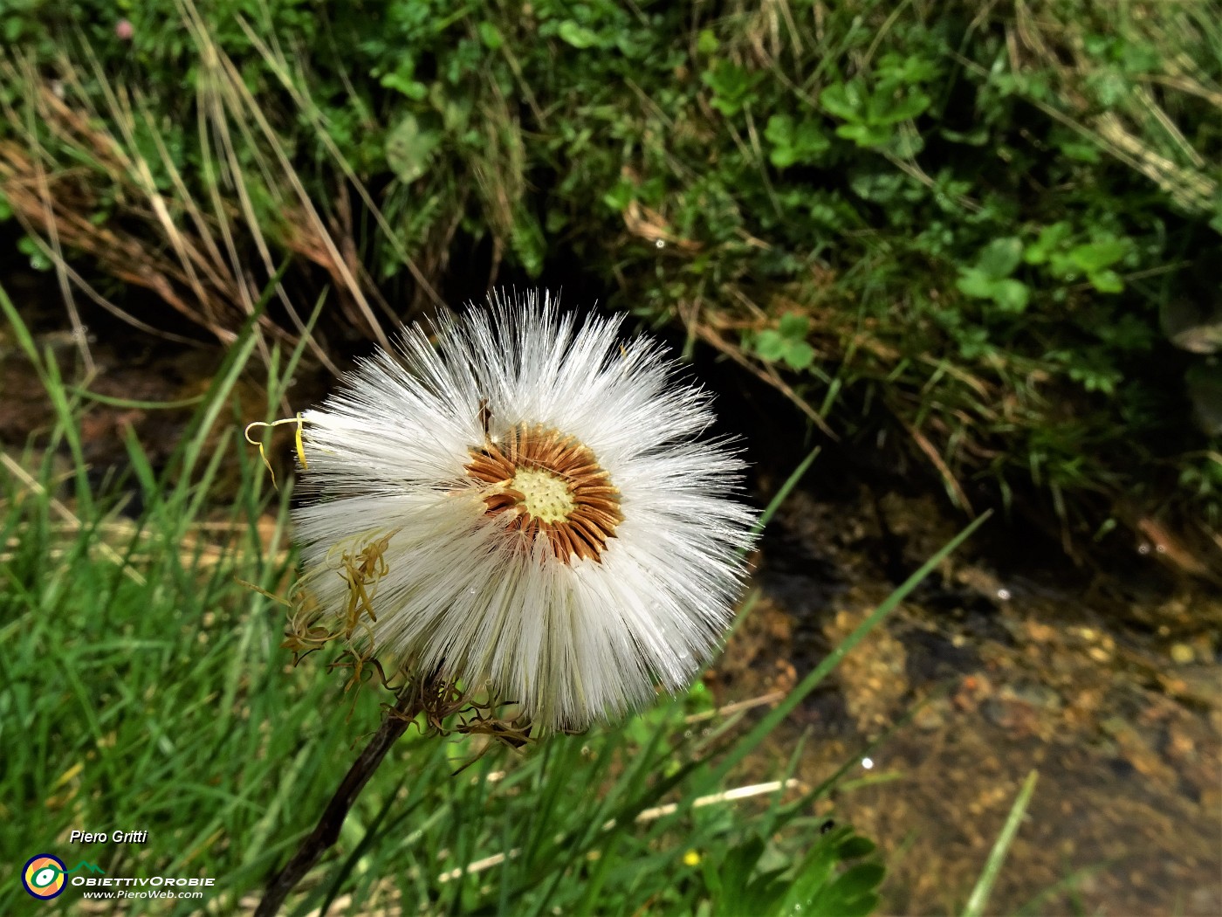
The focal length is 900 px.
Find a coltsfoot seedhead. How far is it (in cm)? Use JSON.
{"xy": [521, 519], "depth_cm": 7.8}
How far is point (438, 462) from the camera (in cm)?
8.1
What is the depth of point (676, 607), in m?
0.08
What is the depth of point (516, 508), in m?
0.08
